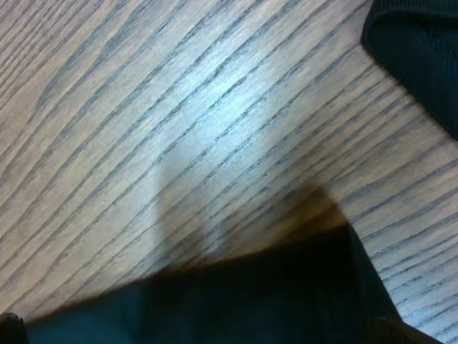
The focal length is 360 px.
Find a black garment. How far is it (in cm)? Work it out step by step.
Pixel: (239, 331)
Opposite edges: (59, 314), (396, 314)
Apparent size = 396 − 59 = 337 px
Real size ≈ 16.6 cm
Distance from the camera = focal length × real size ÷ apparent size = 360 × 16.6 ÷ 337 = 17.7 cm
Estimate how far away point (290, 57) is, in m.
0.148
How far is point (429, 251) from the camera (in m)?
0.151
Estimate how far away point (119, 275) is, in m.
0.184
